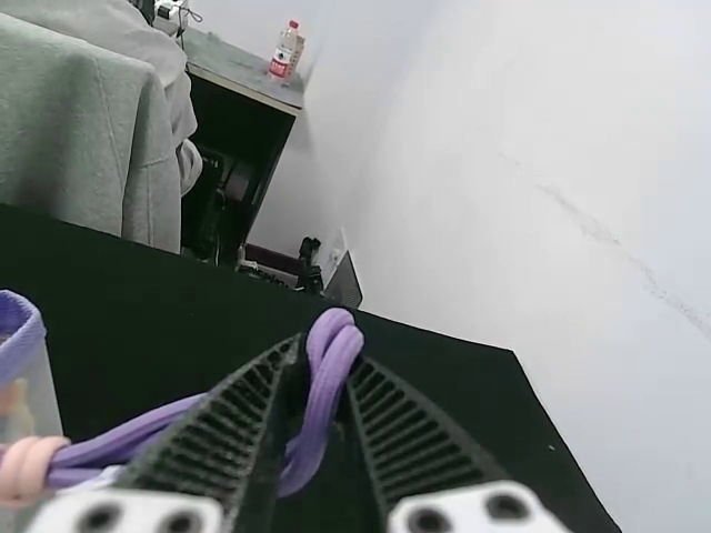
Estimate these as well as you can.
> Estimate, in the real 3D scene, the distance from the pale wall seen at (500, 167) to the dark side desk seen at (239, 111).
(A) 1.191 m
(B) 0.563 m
A
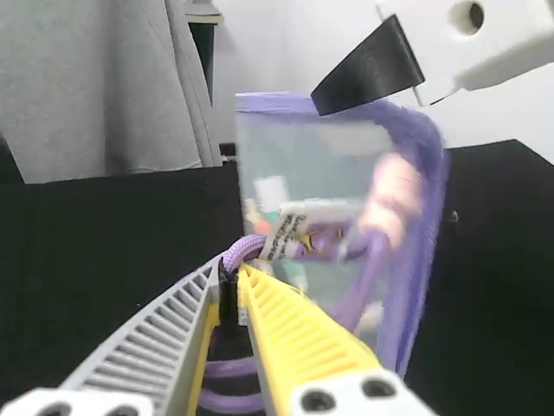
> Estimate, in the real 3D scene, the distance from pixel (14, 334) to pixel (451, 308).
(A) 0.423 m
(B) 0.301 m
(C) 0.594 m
A
